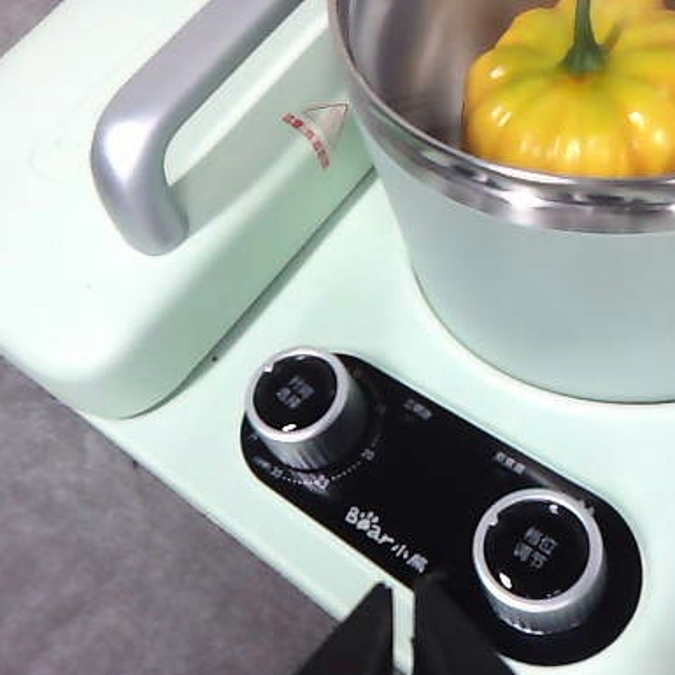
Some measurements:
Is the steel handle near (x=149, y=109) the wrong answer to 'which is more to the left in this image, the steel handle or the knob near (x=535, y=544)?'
no
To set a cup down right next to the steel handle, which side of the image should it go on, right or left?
left
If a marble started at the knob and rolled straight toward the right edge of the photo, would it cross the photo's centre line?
no
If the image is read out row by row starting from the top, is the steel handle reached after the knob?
no
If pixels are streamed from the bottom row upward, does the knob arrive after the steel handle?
no
